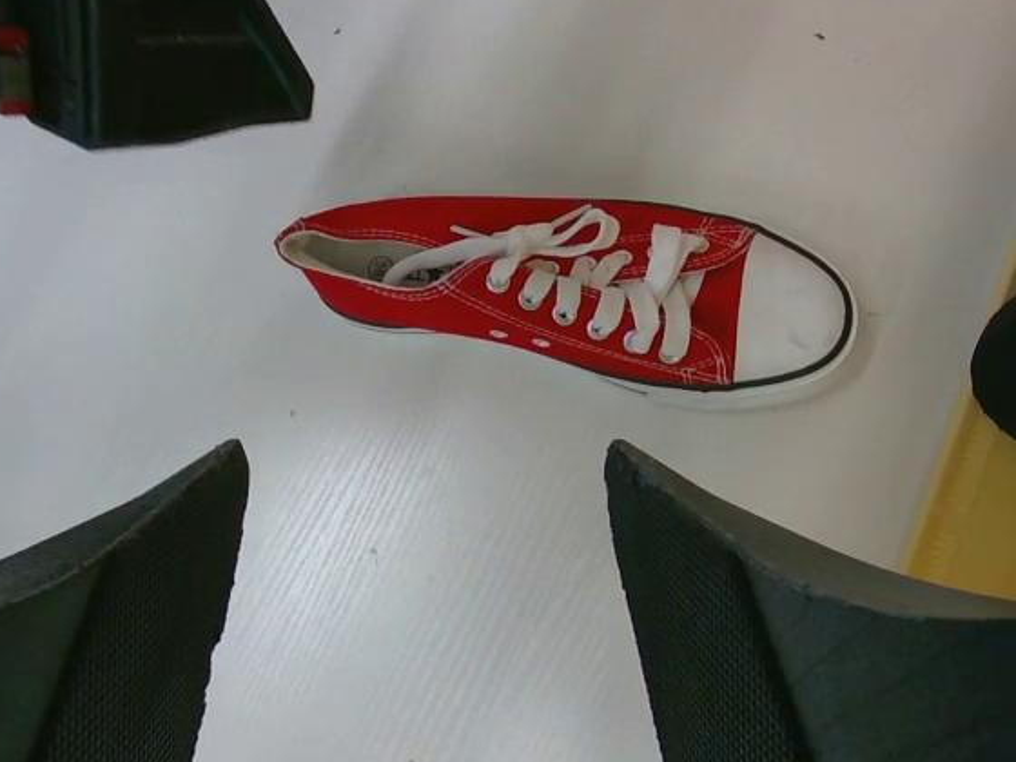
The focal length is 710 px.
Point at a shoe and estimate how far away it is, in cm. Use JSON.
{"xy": [695, 309], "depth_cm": 29.2}
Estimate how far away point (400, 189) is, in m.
0.381
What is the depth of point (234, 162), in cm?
40.6
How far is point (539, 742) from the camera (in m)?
0.319
